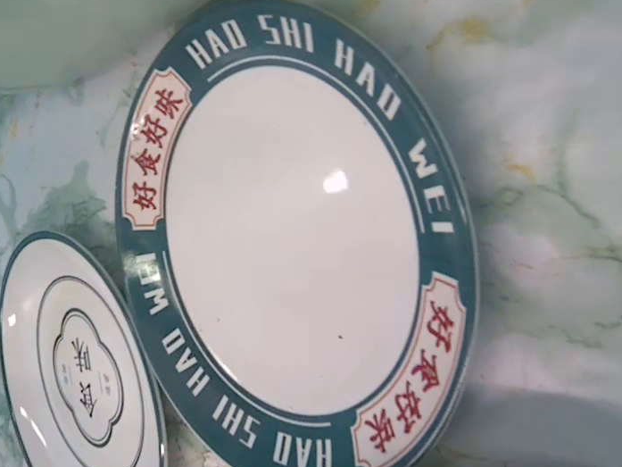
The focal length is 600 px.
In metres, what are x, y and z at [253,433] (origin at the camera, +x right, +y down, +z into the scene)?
(-0.025, 0.079, 0.258)

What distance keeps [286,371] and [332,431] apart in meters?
0.029

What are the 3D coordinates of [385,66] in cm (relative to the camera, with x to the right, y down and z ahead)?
(2.2, -4.7, 18.1)

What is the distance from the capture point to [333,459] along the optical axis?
0.756 feet

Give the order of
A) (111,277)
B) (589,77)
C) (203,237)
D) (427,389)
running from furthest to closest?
(111,277) → (203,237) → (427,389) → (589,77)

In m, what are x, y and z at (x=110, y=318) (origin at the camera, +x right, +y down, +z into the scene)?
(-0.113, 0.044, 0.326)

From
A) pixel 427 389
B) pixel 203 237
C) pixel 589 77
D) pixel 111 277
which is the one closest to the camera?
pixel 589 77

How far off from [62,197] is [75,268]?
4.6cm

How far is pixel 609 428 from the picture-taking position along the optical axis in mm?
183

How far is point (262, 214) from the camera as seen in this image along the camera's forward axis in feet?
0.796

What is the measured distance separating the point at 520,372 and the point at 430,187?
0.060m

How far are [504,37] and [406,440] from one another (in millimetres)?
121

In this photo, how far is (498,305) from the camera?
19.6 centimetres

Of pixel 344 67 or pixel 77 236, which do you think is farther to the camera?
pixel 77 236

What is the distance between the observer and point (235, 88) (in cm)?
23.7

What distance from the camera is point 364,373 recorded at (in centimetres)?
22.3

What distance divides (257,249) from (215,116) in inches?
2.19

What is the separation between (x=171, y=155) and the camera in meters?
0.269

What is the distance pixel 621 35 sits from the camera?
0.164 metres

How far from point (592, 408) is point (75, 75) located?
251 millimetres

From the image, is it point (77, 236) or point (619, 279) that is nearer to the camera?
point (619, 279)

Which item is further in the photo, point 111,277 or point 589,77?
point 111,277

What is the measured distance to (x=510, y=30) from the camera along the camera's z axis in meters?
0.179
